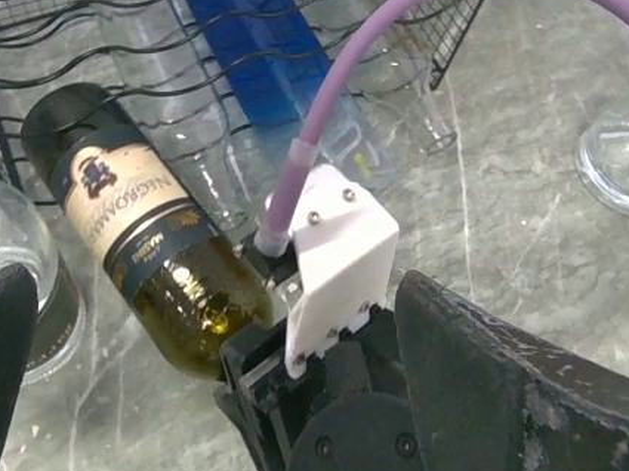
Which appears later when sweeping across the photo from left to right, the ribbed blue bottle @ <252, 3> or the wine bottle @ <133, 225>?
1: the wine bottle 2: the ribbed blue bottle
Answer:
2: the ribbed blue bottle
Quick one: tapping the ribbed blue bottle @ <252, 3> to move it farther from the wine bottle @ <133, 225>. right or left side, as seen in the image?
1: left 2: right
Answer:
1: left
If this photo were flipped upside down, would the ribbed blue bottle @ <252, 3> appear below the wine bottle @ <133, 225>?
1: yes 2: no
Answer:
1: yes
